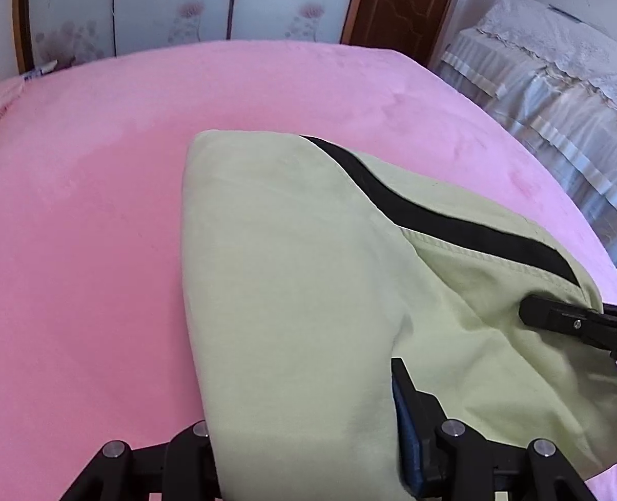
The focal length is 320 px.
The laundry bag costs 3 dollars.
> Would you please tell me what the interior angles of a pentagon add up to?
The interior angles of a pentagon add up to 540 degrees.
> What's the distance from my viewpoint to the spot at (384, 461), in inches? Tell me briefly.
Looks like 2.8 inches.
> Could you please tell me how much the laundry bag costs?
3 dollars
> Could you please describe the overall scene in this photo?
Black grippers are holding a piece of light green cloth with dark trim above a large, soft pink surface that looks like a bed. Behind it are pale panels with a floral design and a brown door, and on the right is something draped in white lace and ruffled fabric.
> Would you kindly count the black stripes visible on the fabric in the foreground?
There is one black stripe visible.
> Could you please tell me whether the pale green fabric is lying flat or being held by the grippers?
Held by the grippers
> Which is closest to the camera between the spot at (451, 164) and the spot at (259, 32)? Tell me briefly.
Pretty sure it's the spot at (451, 164).
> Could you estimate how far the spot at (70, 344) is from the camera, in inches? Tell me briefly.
Roughly 9.6 inches from the viewpoint.
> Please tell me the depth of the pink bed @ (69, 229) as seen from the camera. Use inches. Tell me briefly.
Maybe 13.7 inches.
